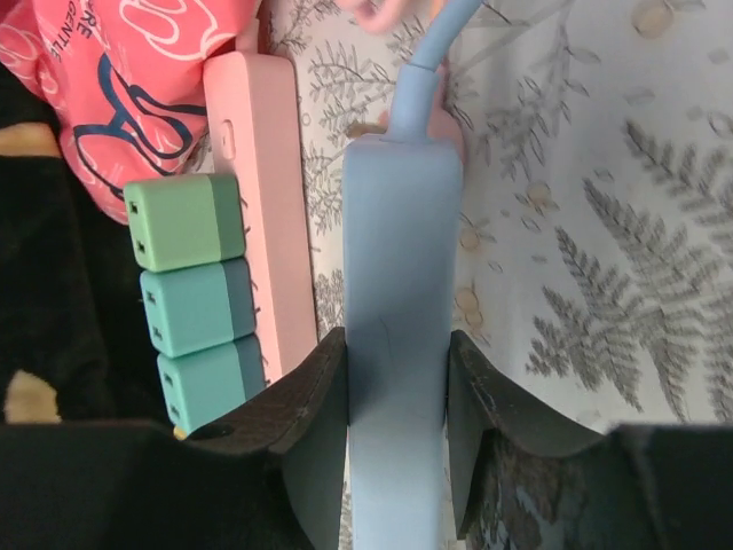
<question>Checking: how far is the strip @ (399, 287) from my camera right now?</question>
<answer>That's 4.7 inches.</answer>
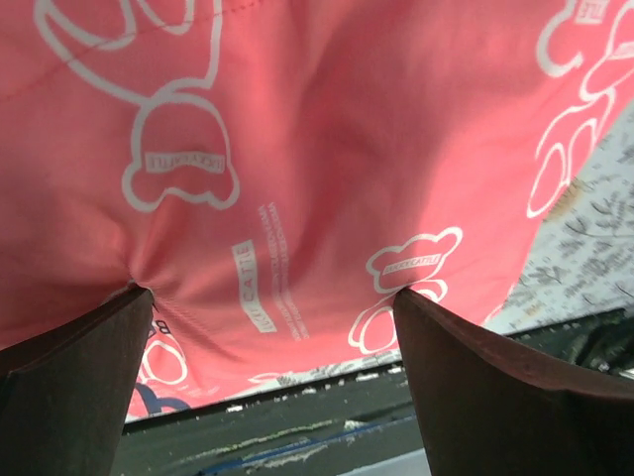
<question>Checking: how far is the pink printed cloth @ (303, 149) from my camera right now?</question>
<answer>That's 4.8 inches.</answer>
